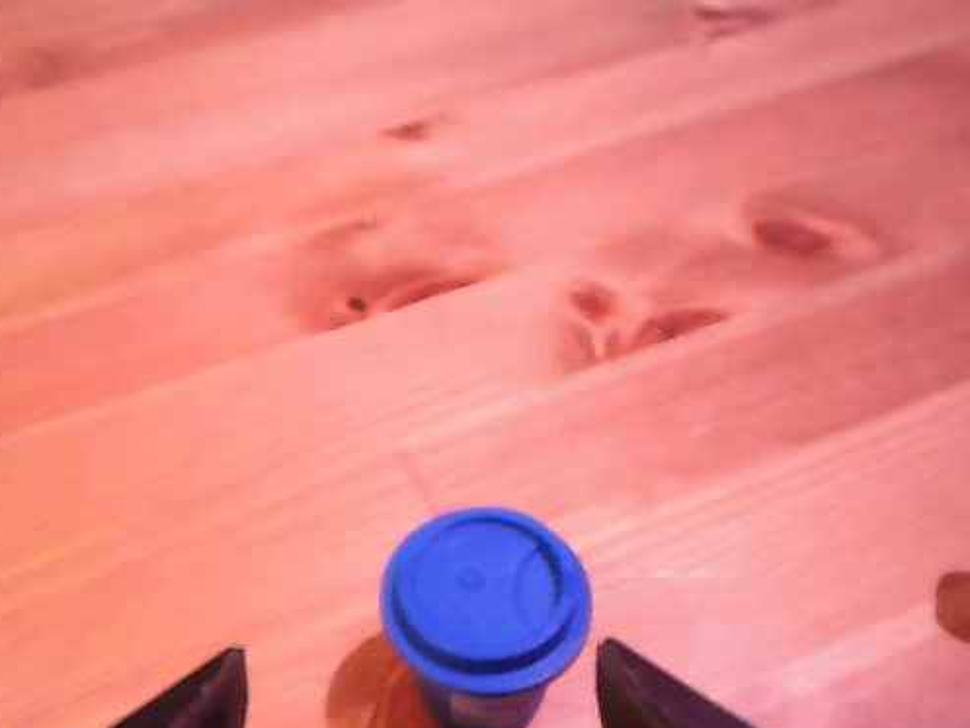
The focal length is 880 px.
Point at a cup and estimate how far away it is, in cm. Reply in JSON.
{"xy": [486, 600], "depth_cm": 15.0}
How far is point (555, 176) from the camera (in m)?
0.299
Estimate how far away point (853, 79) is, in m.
0.324
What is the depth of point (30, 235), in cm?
29.8
